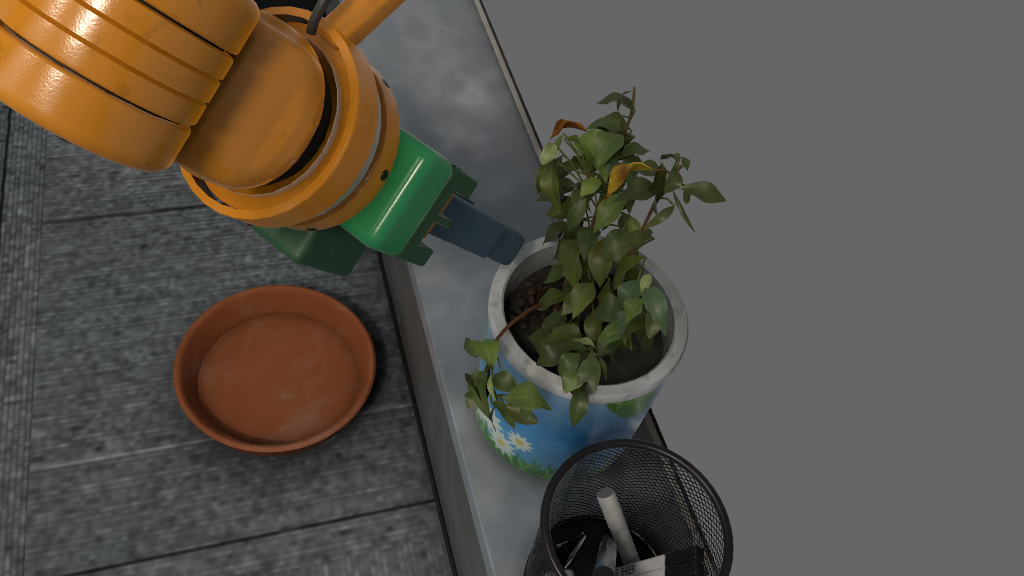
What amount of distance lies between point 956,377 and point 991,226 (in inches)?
2.19

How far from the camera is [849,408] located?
353 millimetres

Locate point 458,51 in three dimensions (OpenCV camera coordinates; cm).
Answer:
(-4.7, -20.7, 74.2)

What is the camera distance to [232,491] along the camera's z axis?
61.0cm

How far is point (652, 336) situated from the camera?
384 millimetres

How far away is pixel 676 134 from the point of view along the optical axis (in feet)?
1.52

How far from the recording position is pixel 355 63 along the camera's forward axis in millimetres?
258

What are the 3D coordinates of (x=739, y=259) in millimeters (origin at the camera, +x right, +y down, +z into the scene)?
(112, -14, 419)

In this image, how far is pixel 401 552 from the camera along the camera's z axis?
0.60m

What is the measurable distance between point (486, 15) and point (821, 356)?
51.8 centimetres

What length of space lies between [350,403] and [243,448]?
88mm

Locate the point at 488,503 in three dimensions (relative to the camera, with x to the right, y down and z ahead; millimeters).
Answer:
(-14, 125, 493)

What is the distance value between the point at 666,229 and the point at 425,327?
18.0 cm

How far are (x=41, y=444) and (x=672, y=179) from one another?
507mm

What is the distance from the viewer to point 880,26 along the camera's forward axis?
0.31m

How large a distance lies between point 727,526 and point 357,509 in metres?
0.30

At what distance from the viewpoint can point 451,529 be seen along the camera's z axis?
23.38 inches

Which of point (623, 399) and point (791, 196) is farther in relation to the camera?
point (623, 399)

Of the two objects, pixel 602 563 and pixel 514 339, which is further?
pixel 514 339

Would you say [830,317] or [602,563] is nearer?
[830,317]

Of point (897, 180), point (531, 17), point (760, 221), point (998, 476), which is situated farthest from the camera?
point (531, 17)

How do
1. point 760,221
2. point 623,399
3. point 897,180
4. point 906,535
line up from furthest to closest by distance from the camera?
point 623,399 → point 760,221 → point 906,535 → point 897,180

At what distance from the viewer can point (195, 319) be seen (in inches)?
27.27
